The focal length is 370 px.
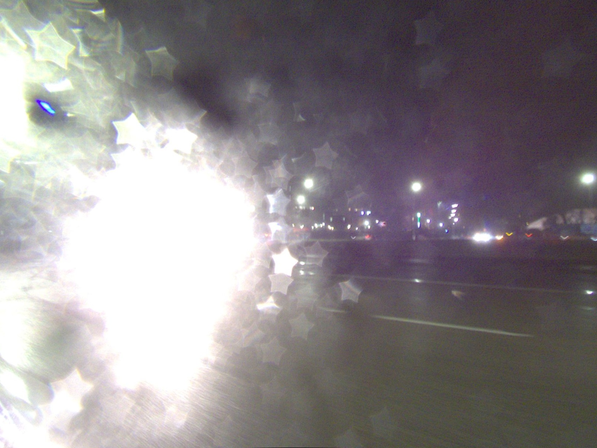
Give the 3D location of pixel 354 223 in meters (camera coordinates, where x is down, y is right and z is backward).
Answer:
(-0.14, 12.01, -79.33)

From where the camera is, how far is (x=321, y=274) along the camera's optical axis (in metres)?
12.3

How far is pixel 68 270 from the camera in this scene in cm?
1594

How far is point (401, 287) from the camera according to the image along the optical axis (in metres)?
9.13

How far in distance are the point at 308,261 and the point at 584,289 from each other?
1131cm

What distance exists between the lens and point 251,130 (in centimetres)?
245

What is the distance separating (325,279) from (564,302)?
19.0 feet

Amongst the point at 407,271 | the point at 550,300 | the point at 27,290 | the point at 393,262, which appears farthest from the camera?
the point at 393,262

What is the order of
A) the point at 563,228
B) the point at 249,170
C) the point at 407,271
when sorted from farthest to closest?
the point at 563,228, the point at 249,170, the point at 407,271

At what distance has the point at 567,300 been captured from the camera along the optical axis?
739cm

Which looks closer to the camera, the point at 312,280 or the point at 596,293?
the point at 596,293

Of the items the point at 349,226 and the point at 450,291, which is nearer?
the point at 450,291

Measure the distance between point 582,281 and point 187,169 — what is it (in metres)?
22.4

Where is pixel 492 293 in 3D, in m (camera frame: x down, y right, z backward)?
(1.47, 4.23, -8.11)

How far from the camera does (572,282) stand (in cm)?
952

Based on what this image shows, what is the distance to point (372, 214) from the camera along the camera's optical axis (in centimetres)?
7839

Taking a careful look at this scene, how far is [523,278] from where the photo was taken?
10373mm

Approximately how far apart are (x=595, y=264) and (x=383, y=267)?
7152 mm

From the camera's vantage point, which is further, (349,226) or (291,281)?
(349,226)

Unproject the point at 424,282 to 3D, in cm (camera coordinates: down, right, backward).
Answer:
(151, 336, -996)

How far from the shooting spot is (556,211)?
76934 millimetres

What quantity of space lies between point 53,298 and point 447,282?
957 cm

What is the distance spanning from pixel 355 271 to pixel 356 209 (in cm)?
6768
